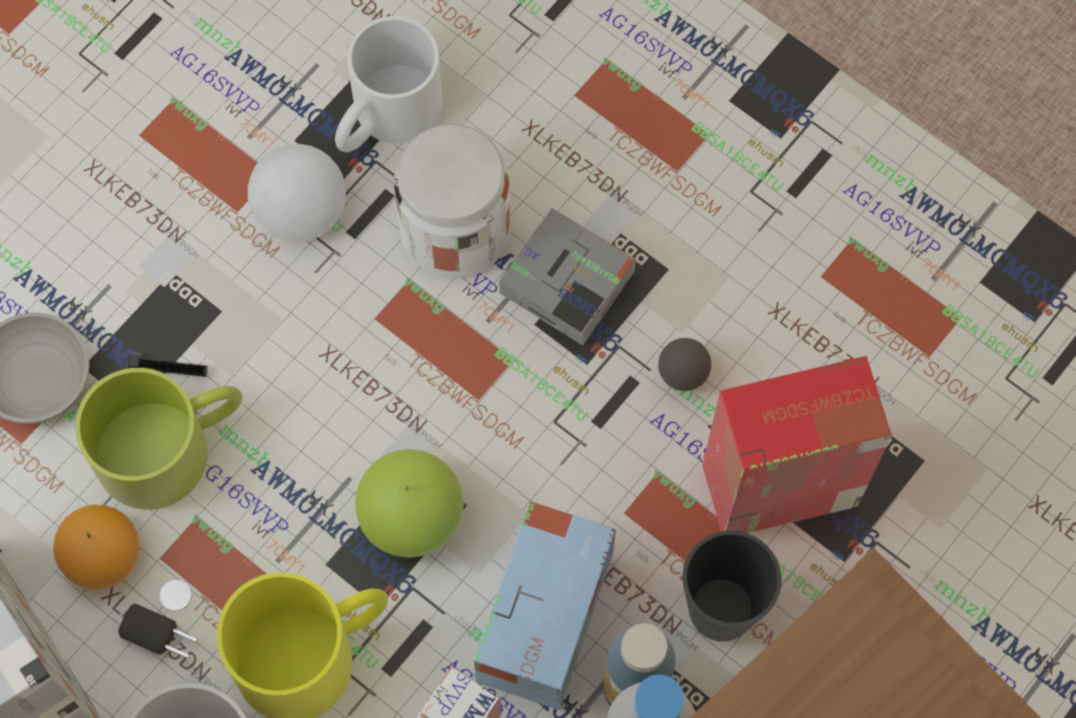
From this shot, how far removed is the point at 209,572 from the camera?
5.580 feet

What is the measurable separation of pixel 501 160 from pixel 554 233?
0.307ft

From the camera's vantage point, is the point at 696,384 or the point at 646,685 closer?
the point at 646,685

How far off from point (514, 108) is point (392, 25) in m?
0.121

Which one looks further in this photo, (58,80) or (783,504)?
(58,80)

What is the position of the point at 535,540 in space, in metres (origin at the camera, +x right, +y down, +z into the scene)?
(-0.002, 0.127, 1.633)

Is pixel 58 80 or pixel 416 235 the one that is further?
pixel 58 80

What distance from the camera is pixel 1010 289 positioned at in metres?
1.776

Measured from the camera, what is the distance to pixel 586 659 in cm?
168.0

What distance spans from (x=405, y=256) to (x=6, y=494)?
346 mm

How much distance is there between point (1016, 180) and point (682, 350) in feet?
3.318

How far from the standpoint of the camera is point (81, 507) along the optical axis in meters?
1.675

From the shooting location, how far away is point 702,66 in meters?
1.838

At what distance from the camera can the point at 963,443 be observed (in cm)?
173.5

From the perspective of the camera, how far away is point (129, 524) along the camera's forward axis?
1.672 m

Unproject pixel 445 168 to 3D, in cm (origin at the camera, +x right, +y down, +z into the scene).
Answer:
(-6.6, -13.8, 168.8)

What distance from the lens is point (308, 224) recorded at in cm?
173.7
